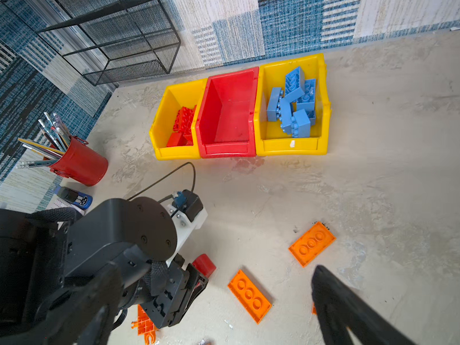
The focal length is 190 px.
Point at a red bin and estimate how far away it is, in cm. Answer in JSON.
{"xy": [224, 127], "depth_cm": 47.7}
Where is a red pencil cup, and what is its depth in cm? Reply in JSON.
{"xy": [82, 164], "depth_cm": 51.5}
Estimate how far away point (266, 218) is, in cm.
35.0
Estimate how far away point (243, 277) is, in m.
0.314
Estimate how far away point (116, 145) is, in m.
0.613
